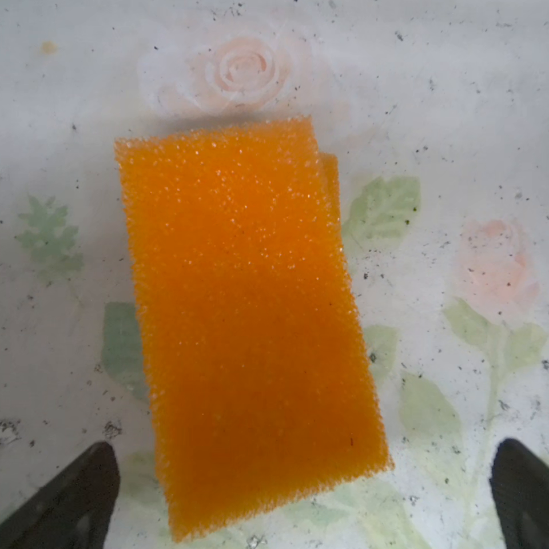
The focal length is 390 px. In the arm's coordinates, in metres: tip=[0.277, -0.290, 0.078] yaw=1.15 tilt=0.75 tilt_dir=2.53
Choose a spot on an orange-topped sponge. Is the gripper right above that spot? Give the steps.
Orange-topped sponge: at (258, 378)
Going straight down, the gripper lands at: (291, 449)
Error right in the picture ≈ -0.010 m
Error up in the picture ≈ 0.018 m
Picture right, in the arm's axes = (cos(yaw), sin(yaw)) = (cos(1.15), sin(1.15)) = (0.408, 0.913)
Picture up, in the arm's axes = (-sin(yaw), cos(yaw)) = (-0.913, 0.408)
Move = error right · picture right + error up · picture up = -0.010 · (0.408, 0.913) + 0.018 · (-0.913, 0.408) = (-0.021, -0.002) m
Target = tip + move = (0.277, -0.290) + (-0.021, -0.002) = (0.256, -0.292) m
Distance to move = √((-0.021)² + (-0.002)²) = 0.021 m
Lined up (within 0.02 m)? 0.021 ≥ 0.02, so no
